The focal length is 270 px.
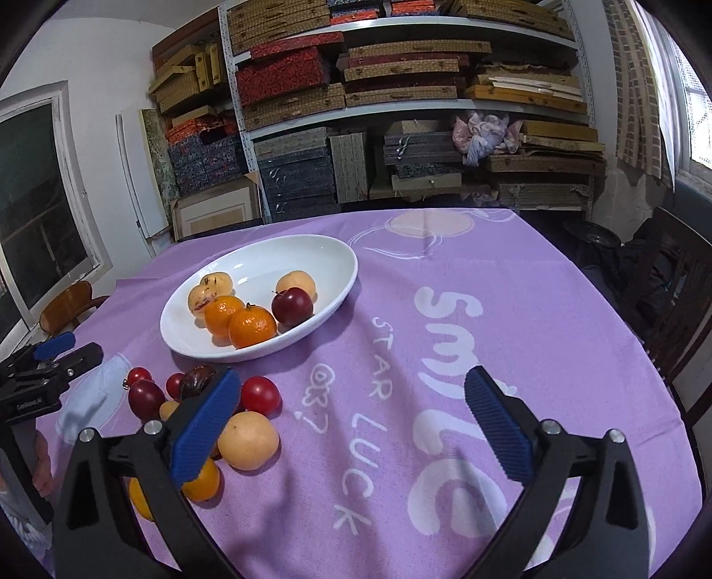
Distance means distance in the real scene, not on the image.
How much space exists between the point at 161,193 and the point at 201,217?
376mm

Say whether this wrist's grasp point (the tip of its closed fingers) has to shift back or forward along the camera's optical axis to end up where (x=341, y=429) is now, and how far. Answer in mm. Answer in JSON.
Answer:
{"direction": "forward", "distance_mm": 45}

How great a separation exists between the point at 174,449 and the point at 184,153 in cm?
182.8

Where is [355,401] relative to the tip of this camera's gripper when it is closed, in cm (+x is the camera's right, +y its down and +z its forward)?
(0.2, 4.3, 6.3)

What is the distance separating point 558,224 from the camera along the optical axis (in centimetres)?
107.7

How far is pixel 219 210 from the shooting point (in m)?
1.33

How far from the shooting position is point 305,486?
0.14 meters

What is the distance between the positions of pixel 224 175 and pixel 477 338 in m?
1.59

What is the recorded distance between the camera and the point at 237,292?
35.8 centimetres

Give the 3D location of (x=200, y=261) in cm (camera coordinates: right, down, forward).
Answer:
(-32.2, -6.8, 51.6)

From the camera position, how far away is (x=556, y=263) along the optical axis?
303 millimetres

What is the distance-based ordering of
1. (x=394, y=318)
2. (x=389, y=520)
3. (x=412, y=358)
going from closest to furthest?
(x=389, y=520), (x=412, y=358), (x=394, y=318)

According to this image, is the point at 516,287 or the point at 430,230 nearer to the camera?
the point at 516,287

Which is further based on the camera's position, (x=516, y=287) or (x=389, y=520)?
(x=516, y=287)

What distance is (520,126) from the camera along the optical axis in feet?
3.04

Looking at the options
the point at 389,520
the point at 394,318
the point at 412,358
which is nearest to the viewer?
the point at 389,520

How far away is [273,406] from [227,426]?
0.138 ft

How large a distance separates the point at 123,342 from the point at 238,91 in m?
1.28

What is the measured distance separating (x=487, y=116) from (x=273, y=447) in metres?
1.45

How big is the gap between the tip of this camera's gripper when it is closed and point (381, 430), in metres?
0.07

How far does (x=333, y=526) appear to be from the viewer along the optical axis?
0.384ft

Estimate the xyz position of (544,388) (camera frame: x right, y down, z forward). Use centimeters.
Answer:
(15.2, 7.5, 16.7)

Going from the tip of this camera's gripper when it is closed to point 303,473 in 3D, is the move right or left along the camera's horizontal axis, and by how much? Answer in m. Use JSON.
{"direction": "left", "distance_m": 0.033}

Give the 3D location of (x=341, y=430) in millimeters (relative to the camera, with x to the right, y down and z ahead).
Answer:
(-7, 95, 174)

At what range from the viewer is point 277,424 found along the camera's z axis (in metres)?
0.19

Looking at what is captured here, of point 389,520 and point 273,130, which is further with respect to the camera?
point 273,130

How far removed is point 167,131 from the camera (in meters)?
1.23
